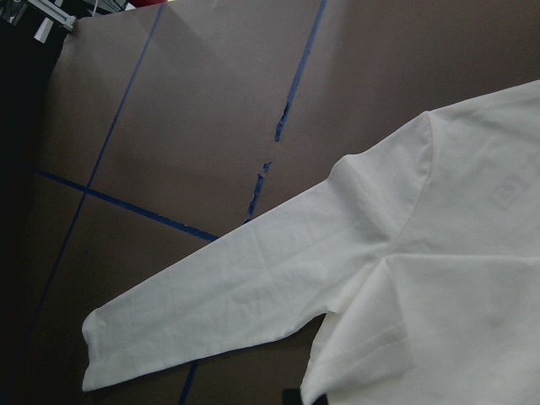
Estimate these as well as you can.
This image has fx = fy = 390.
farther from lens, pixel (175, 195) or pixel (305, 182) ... Pixel (175, 195).
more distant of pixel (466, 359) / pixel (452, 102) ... Pixel (452, 102).
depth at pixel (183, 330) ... 19.3in.
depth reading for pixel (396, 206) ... 15.0in.
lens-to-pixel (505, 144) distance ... 13.5in.
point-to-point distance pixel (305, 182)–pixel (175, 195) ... 8.7in.
